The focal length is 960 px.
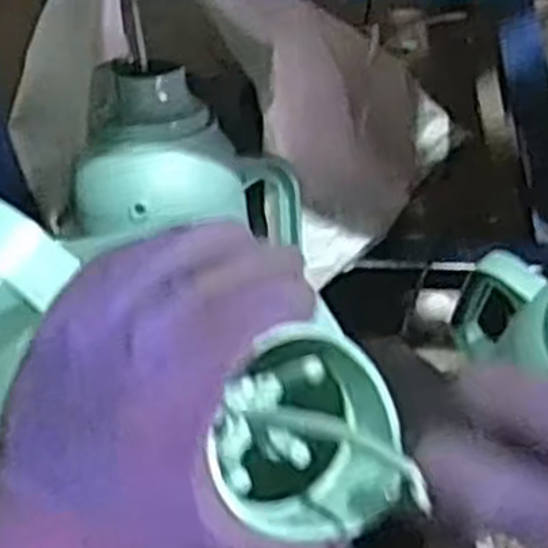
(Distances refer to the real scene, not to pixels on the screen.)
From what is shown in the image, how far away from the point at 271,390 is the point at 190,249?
0.066 m

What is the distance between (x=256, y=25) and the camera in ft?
2.714

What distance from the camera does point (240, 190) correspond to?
2.740 feet

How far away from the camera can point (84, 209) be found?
82.2cm

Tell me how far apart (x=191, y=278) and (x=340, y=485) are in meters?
0.093

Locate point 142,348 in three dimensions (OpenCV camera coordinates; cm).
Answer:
(-4.2, 2.3, 31.1)

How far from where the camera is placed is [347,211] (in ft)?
3.017

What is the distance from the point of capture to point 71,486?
0.302 m

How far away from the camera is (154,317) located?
0.318 m

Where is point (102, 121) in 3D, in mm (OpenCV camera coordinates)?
(-149, -134, 828)

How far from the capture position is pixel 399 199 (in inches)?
39.94

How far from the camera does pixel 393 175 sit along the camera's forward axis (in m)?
1.031

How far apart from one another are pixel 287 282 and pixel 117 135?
1.617 feet

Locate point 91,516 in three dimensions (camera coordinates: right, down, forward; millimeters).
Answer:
(-55, 73, 301)

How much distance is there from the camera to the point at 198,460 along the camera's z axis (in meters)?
0.312

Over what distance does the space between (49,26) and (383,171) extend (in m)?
0.373
